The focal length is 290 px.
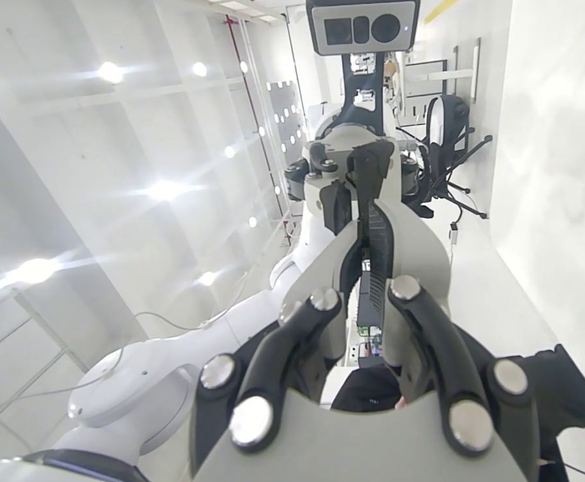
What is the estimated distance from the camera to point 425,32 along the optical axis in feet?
11.651

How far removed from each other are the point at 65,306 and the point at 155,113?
290.9 centimetres

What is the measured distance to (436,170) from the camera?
218.8 centimetres

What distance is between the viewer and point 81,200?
436.5 cm

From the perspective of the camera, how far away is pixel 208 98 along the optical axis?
5.762 meters

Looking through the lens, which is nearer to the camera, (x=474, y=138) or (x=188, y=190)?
(x=474, y=138)

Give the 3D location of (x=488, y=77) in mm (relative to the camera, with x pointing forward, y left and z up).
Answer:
(1791, -1469, 1247)

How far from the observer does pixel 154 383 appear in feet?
1.607

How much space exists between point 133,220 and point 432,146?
4290mm

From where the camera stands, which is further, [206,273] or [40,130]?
[206,273]

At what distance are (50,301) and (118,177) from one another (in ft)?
5.549

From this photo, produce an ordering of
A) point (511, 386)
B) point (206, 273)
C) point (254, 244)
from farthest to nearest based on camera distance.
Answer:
point (254, 244)
point (206, 273)
point (511, 386)

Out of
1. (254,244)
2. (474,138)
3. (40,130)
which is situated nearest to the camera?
(474,138)

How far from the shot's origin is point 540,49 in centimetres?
23.1

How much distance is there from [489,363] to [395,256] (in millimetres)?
40

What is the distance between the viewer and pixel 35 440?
12.635 ft

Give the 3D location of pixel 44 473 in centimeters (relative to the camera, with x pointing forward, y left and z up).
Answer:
(35.9, 22.4, -21.9)

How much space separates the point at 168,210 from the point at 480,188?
15.056 ft

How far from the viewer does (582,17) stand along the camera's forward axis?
0.567ft

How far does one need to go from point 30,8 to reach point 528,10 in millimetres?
5505

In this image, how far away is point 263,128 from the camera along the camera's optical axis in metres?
6.884

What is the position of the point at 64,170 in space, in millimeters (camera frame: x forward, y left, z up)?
(4246, 2645, 903)
